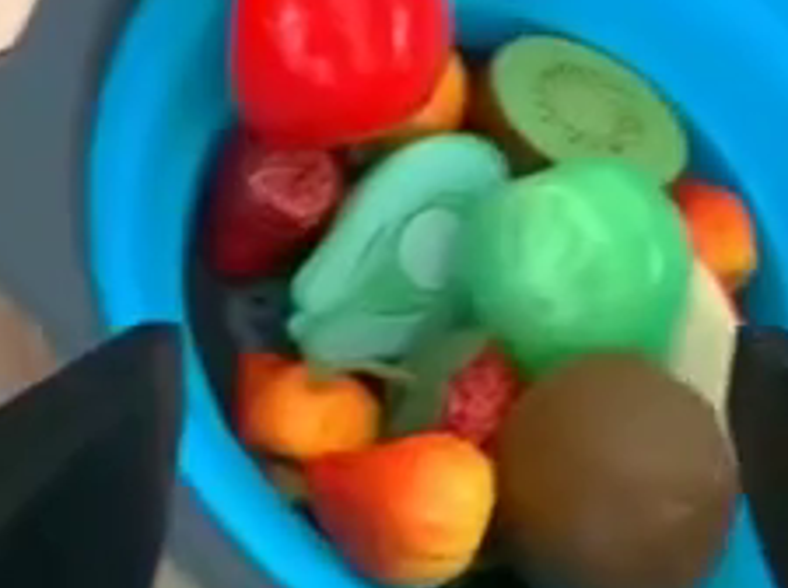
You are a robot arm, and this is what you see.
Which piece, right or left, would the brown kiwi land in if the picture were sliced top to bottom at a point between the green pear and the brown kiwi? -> right
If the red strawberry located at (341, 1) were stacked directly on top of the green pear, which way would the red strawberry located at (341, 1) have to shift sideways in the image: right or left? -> right
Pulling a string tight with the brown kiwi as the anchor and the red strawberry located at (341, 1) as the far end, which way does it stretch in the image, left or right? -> left
